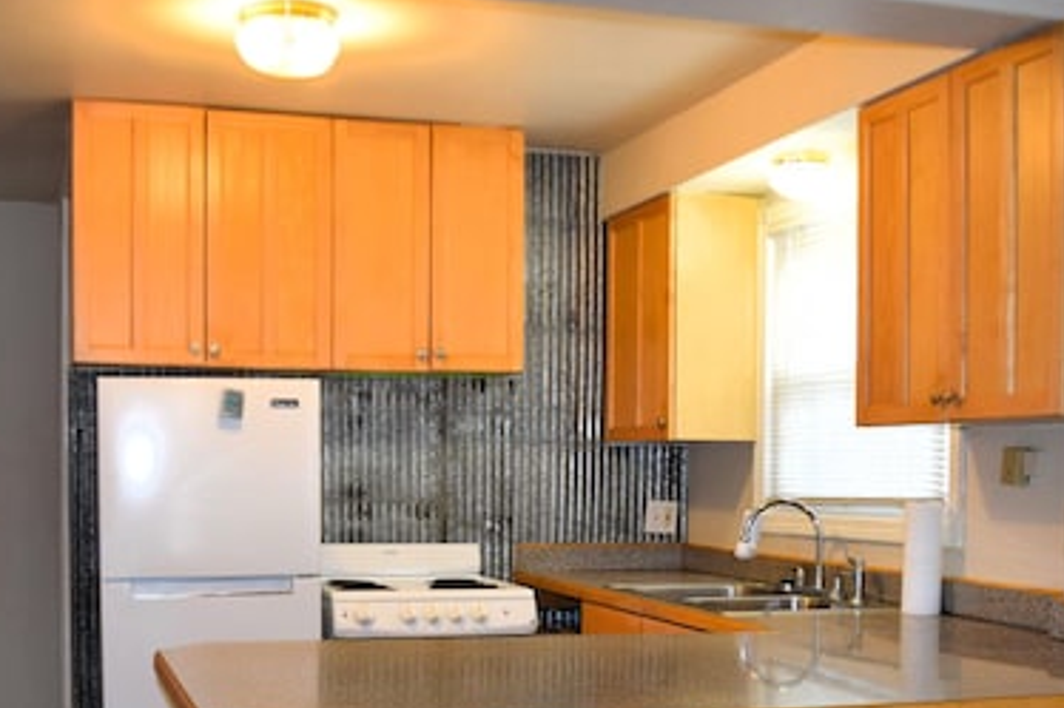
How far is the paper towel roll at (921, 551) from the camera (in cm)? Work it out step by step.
Endpoints: (922, 499), (921, 617)
Physical span ≈ 29.2 cm
Span in the image = √((922 − 921)² + (617 − 499)²) = 118 px
Focal length ≈ 1470 px
Depth = focal length × physical span ÷ span in the image = 1470 × 29.2 ÷ 118 = 363.8 cm
